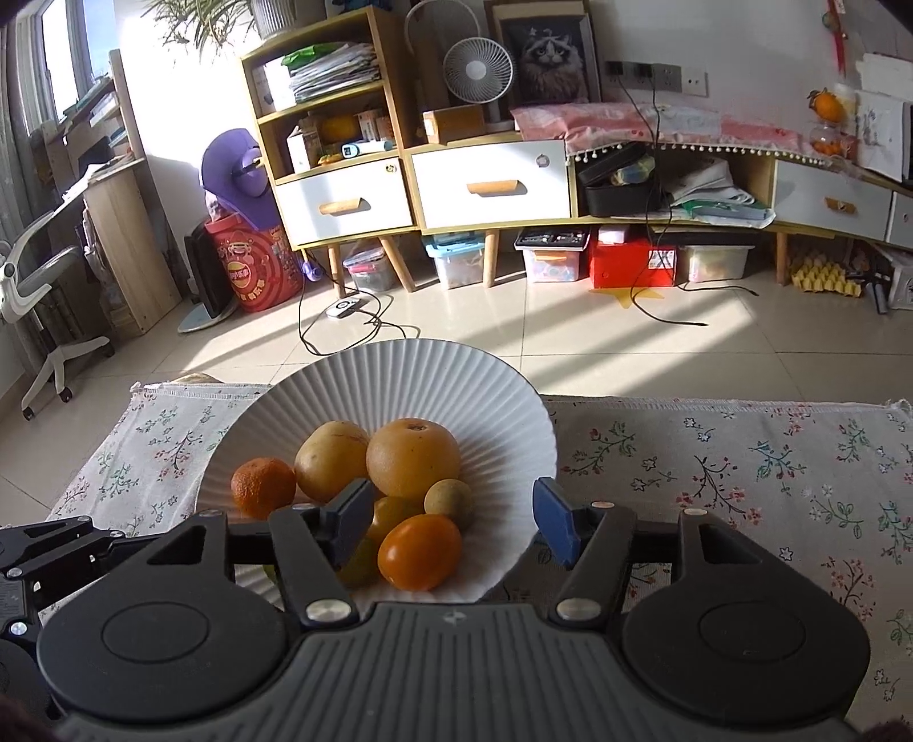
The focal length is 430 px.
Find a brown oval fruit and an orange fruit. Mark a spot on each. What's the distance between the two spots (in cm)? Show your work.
Brown oval fruit: pixel (331, 457), depth ≈ 21.7 cm
Orange fruit: pixel (410, 454), depth ≈ 20.6 cm
Gap across the image ≈ 4.4 cm
Depth gap = 21.7 - 20.6 = 1.1 cm
Straight-line distance = sqrt(gap across the image^2 + depth gap^2) = sqrt(4.4^2 + 1.1^2) = 4.5 cm
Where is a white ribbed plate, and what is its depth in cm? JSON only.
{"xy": [455, 384], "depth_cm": 26.8}
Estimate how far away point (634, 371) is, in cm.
78.0
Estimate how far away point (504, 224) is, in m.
0.974
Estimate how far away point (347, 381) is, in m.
0.290
